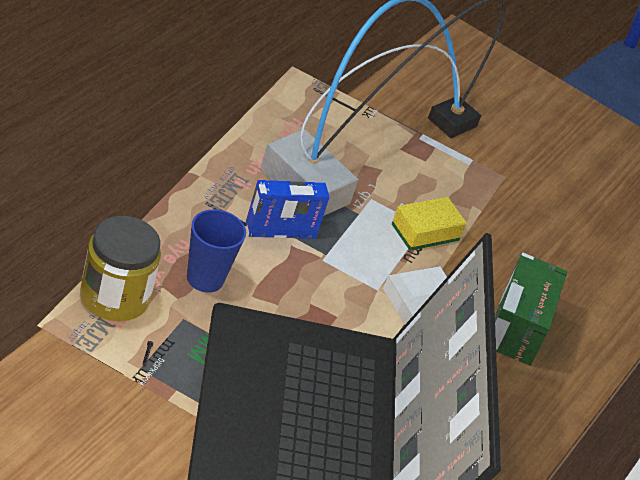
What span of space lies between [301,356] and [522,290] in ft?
1.023

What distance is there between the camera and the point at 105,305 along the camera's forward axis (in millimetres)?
1868

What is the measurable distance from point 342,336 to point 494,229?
35.3 centimetres

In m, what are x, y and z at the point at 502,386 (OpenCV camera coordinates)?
(0.235, 0.189, 1.975)

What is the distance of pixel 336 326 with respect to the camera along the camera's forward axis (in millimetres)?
1979

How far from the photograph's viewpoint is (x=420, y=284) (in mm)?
2032

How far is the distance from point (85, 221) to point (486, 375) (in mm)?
1751

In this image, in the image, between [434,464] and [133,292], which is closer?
[434,464]

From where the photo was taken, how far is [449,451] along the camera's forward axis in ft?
5.544

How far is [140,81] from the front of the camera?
365.9 cm

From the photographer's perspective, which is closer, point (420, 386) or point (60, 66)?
point (420, 386)

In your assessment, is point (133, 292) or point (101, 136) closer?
point (133, 292)

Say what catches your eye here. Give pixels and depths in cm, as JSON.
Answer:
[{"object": "box", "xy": [527, 308], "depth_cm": 198.0}, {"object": "cup", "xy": [213, 248], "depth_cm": 189.7}]

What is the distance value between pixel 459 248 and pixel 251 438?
1.618ft

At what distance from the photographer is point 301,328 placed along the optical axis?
76.57 inches

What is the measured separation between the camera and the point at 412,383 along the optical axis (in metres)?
1.857

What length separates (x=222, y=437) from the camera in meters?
1.790

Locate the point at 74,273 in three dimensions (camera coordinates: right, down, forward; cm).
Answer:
(-50.7, 6.9, 316.8)
